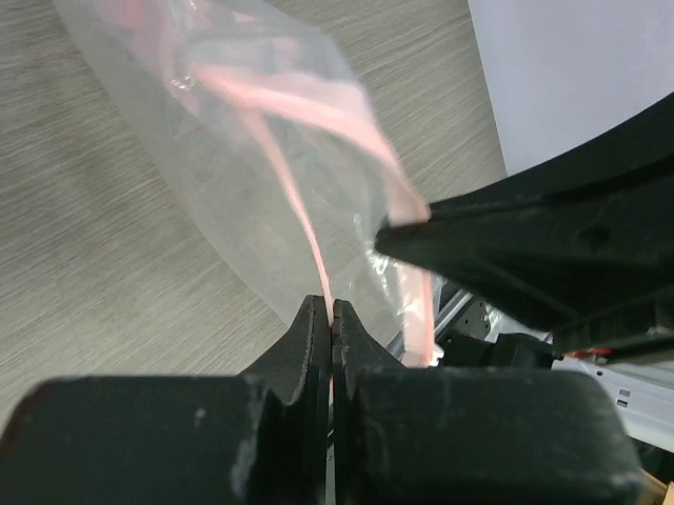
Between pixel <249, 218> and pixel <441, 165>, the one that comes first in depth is pixel <249, 218>.
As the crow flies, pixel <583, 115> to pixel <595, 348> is 53.7 centimetres.
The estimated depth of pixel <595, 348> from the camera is 14.6 centimetres.
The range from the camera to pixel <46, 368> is 27.3 centimetres.
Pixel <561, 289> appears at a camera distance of 14.7 centimetres.
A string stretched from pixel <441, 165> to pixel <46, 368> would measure 45.8 centimetres.
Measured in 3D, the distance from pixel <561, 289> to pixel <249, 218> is 26.6 centimetres.
